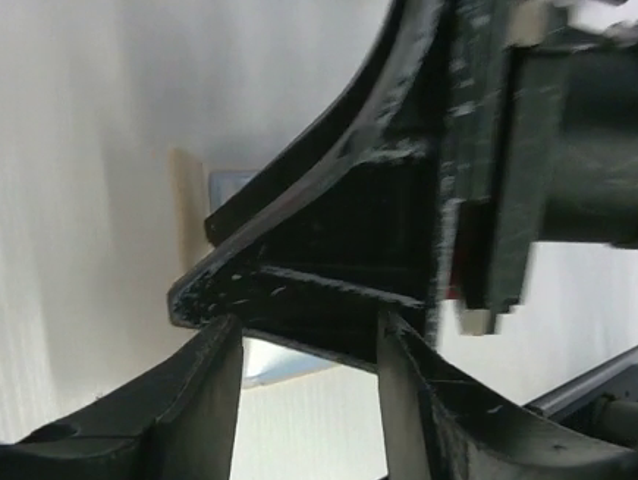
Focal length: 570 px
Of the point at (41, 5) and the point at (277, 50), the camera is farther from the point at (277, 50).
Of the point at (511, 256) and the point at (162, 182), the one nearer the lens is the point at (511, 256).
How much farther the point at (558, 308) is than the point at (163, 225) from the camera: 213 millimeters.
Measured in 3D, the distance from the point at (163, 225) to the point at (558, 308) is 339 millimeters.
